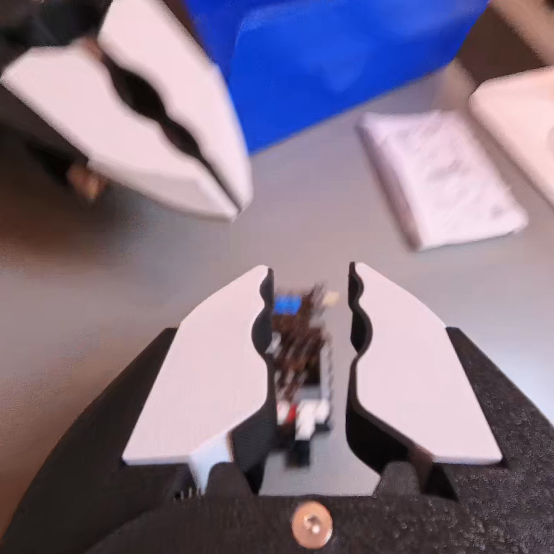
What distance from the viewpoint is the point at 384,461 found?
67 mm

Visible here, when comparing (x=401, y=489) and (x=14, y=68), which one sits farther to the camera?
(x=14, y=68)

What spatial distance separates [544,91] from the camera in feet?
1.104

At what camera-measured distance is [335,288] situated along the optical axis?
9.05 inches

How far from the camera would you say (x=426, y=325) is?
3.53 inches

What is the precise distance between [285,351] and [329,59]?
0.678 ft

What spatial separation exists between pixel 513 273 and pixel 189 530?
27.5cm

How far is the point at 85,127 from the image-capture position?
5.31 inches

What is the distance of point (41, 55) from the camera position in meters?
0.138

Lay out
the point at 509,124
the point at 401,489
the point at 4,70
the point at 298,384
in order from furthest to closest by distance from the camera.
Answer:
the point at 509,124
the point at 298,384
the point at 4,70
the point at 401,489

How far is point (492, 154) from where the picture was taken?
0.296 meters

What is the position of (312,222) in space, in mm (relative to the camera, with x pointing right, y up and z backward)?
(30, 40, -255)

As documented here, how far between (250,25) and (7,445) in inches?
9.89

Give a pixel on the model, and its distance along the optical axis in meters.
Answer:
(302, 374), 0.195 meters

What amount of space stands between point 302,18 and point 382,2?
0.069 metres

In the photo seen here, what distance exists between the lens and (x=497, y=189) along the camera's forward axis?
0.871 ft

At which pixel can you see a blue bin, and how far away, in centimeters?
(345, 20), 22.2 centimeters

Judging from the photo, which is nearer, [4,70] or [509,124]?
[4,70]

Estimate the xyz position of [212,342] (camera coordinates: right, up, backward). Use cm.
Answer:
(-1.6, -1.8, -9.1)
